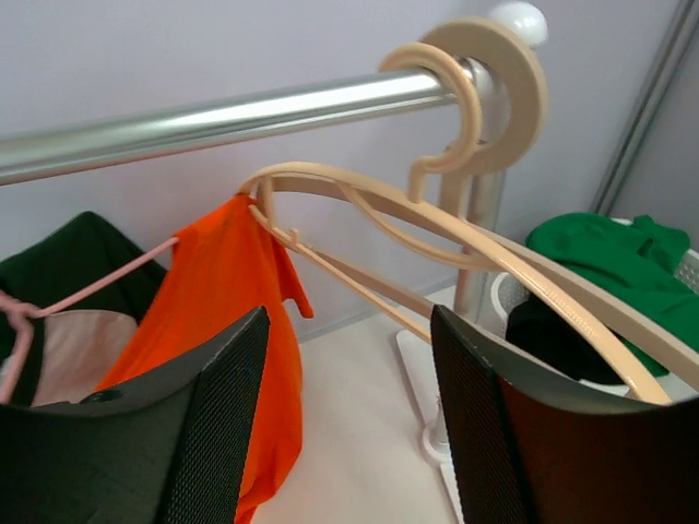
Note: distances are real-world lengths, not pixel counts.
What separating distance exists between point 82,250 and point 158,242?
0.108 metres

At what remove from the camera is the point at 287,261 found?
1.640ft

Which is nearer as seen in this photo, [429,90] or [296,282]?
[429,90]

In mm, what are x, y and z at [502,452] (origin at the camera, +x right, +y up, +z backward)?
(28, -36, -80)

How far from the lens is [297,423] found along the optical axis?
53.0 centimetres

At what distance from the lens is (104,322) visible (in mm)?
413

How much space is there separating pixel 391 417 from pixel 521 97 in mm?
518

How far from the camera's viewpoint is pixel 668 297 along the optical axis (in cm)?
55.7

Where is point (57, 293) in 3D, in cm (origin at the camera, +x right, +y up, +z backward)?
(-24.8, -2.3, -35.4)

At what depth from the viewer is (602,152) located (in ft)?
2.489

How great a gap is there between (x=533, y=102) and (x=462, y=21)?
0.048m

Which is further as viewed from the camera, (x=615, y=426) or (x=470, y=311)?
(x=470, y=311)

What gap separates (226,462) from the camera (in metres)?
0.102

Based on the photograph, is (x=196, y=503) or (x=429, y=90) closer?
(x=196, y=503)

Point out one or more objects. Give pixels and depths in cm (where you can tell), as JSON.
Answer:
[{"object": "thin pink hanger", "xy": [104, 282]}, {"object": "t-shirt", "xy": [218, 295], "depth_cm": 37.8}]

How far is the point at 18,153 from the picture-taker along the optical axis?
0.167 meters

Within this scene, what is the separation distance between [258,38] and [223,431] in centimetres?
40.0

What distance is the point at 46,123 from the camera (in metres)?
0.372
